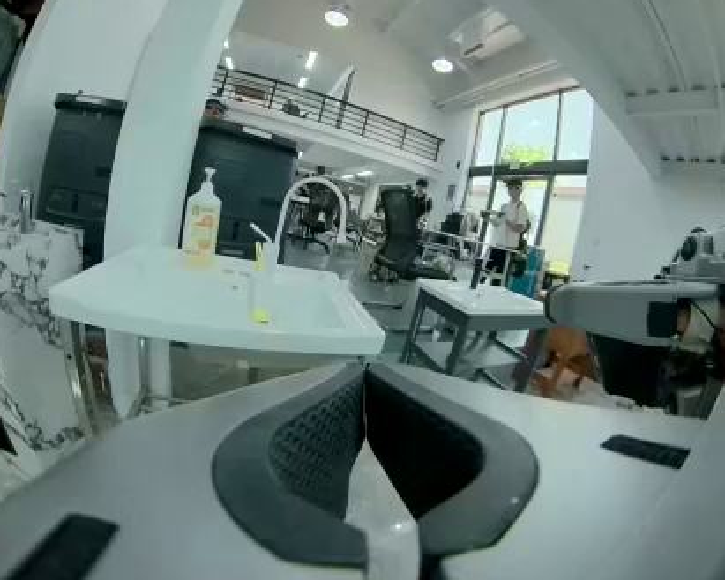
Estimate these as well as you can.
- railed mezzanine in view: true
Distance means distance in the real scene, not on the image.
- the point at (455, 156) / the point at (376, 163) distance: 7.5 feet
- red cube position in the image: no red cube visible
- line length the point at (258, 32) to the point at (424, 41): 12.4 feet
